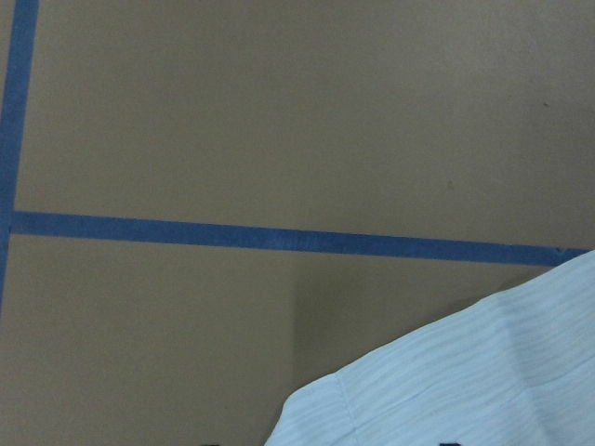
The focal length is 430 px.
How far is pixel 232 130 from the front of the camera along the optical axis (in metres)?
0.203

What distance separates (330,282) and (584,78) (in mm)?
177

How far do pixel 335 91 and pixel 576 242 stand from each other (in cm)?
14.6

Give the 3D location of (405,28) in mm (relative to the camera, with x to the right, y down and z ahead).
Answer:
(55, -100, 219)

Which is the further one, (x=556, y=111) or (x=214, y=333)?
(x=556, y=111)

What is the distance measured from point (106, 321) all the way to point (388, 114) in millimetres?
162

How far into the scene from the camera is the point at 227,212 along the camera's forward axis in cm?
19.9

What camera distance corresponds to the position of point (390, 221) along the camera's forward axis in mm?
210

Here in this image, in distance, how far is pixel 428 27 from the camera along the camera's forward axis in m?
0.221

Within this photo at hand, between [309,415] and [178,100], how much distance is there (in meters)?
0.156

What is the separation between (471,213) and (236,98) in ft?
0.420

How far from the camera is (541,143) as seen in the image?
0.224 meters

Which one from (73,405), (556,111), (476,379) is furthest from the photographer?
(556,111)

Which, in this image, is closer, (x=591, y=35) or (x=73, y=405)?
(x=73, y=405)

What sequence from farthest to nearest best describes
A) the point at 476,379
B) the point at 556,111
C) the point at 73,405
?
the point at 556,111 → the point at 476,379 → the point at 73,405

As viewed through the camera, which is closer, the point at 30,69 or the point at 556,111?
the point at 30,69

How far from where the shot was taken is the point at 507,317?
0.695 ft

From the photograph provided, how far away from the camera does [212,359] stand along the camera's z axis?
0.193 metres

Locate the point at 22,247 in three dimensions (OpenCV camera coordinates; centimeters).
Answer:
(-11.9, 1.0, 18.6)

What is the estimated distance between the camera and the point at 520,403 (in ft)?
0.682

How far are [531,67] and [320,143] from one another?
0.122 meters

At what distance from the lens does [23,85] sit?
0.192 metres

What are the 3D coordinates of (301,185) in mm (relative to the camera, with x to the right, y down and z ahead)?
(2, -19, 205)
